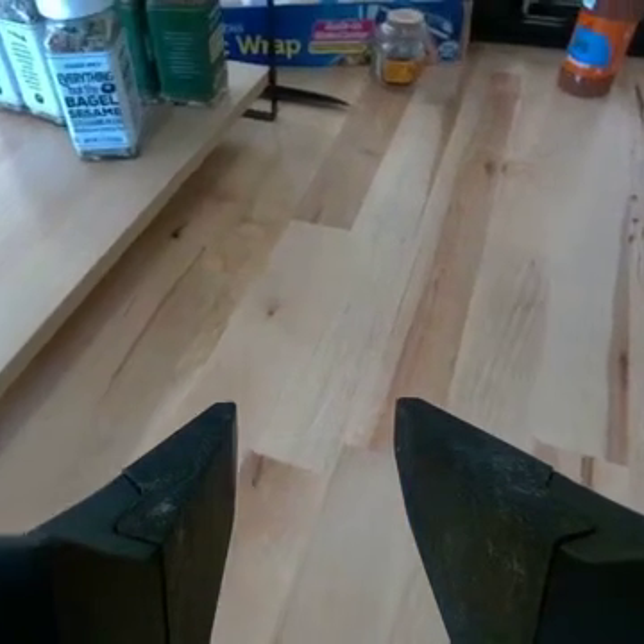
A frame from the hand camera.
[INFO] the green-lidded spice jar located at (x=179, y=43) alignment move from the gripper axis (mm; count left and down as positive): +65, -104
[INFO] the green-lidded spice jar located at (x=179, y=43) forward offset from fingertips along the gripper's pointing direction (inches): 13.5
